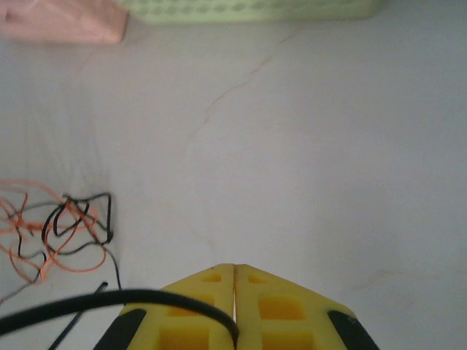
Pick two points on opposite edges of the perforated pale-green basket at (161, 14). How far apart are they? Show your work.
Actual size: about 18.1 cm
Edge pixels: (131, 12), (375, 12)
Size in pixels = 375 - 131 = 244 px
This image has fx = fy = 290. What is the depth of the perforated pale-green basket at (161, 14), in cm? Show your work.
Depth = focal length * actual size / size in pixels = 290 * 18.1 / 244 = 21.5 cm
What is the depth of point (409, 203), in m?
0.170
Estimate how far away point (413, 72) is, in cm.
17.4
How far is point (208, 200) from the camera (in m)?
0.225
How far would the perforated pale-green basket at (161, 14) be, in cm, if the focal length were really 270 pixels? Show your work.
Depth = focal length * actual size / size in pixels = 270 * 18.1 / 244 = 20.0 cm
